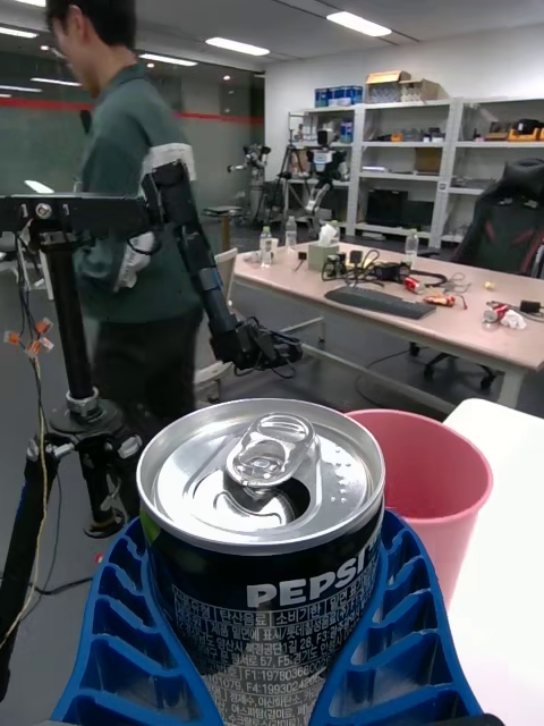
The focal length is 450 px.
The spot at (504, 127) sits 5.9 m from the camera.
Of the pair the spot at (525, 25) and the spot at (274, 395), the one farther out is the spot at (525, 25).
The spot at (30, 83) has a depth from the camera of 6.0 m.
